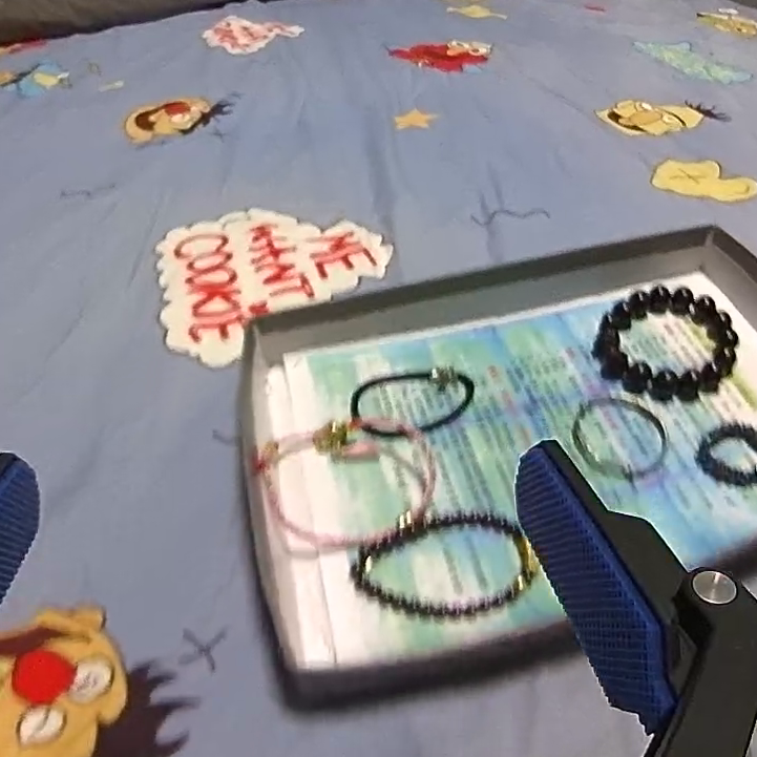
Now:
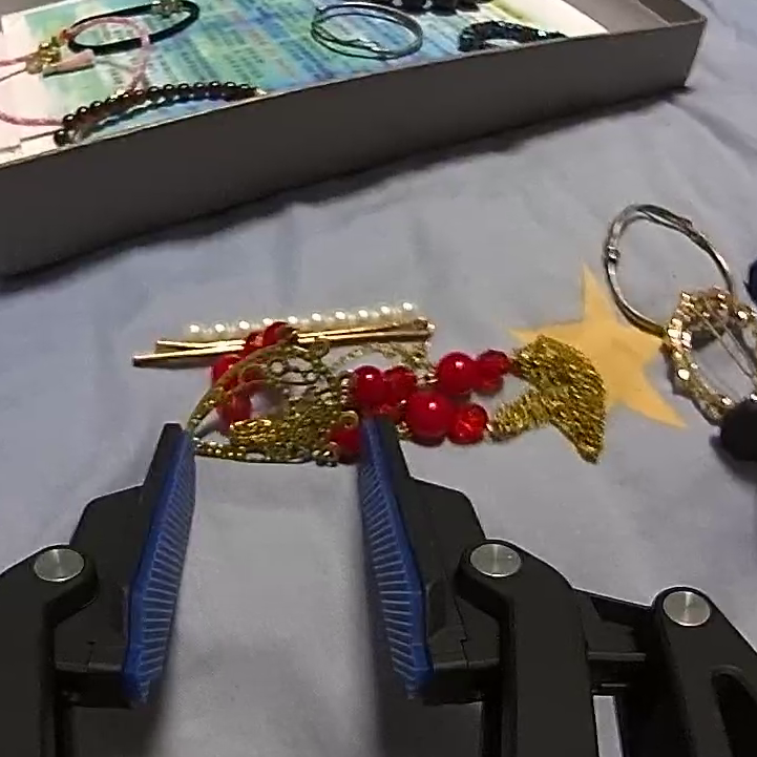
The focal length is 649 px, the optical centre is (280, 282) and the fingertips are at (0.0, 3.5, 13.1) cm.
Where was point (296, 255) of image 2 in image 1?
[534, 722]
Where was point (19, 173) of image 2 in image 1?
[346, 674]
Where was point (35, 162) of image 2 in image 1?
[361, 670]
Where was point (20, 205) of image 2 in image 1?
[340, 684]
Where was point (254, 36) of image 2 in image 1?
[523, 434]
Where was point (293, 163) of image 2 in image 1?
[548, 644]
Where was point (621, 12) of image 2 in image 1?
out of view
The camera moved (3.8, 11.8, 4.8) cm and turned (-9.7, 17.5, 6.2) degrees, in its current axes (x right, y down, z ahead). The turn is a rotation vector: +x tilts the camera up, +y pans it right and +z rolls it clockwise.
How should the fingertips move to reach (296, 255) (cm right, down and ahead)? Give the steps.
Match in image 1: (534, 722)
Lens distortion: too large to triangulate
Estimated depth ≈ 16.7 cm
Right of the camera = (x - centre x) × depth / focal length = (296 - 280) × 16.7 / 649 = 0.4 cm
Down from the camera = (y - centre y) × depth / focal length = (255 - 282) × 16.7 / 649 = -0.7 cm
Offset = (right, down, depth) - fingertips = (0.4, -0.7, 16.7) - (0.0, 3.5, 13.1) = (0.4, -4.2, 3.6) cm
Between the fingers? no
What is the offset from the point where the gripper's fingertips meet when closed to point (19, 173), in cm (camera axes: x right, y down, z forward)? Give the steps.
Match in image 1: (346, 674)
Lens distortion: too large to triangulate
Estimated depth ≈ 14.6 cm
Right of the camera ≈ -6.3 cm
Down from the camera ≈ -2.6 cm
Offset = (right, down, depth) - fingertips = (-6.3, -2.6, 14.6) - (0.0, 3.5, 13.1) = (-6.3, -6.1, 1.5) cm
Between the fingers? no
